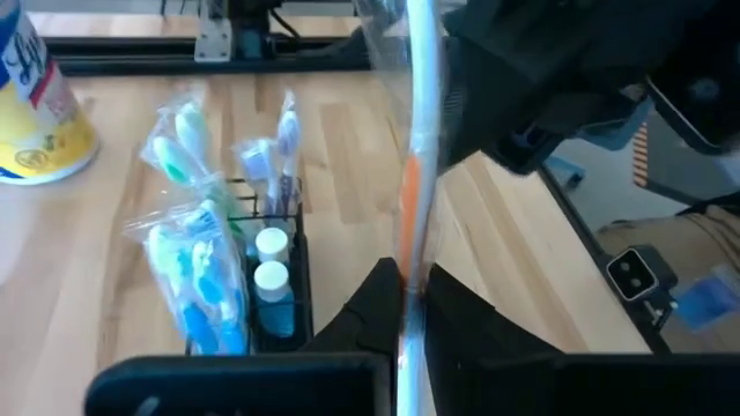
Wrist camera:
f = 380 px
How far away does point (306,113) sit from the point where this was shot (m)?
0.521

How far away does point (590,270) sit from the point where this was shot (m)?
0.406

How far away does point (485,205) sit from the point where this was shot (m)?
0.449

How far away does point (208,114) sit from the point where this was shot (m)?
0.496

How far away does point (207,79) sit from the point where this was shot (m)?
0.541

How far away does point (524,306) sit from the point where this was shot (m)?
0.372

